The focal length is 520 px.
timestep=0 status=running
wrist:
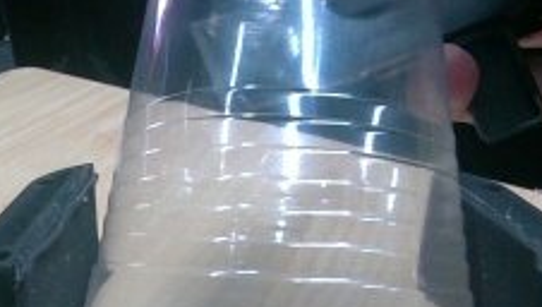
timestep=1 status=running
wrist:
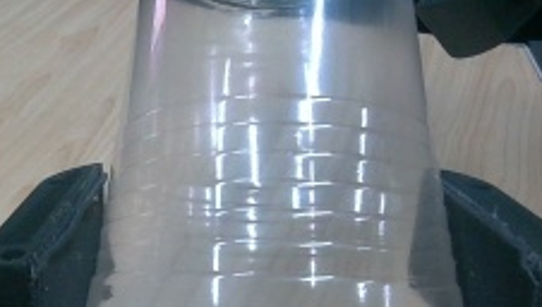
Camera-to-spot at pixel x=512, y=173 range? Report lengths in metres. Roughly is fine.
0.28
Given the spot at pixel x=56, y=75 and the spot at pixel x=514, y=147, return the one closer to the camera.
spot at pixel x=514, y=147
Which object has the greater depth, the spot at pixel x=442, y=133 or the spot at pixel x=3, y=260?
spot at pixel x=442, y=133
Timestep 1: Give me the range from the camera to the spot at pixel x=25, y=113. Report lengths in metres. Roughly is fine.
0.31
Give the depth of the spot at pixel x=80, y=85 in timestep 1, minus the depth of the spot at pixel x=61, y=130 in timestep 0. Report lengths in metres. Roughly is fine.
-0.06
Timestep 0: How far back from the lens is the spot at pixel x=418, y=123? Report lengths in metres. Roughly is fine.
0.08
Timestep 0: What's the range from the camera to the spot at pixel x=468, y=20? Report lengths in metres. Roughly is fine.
0.14
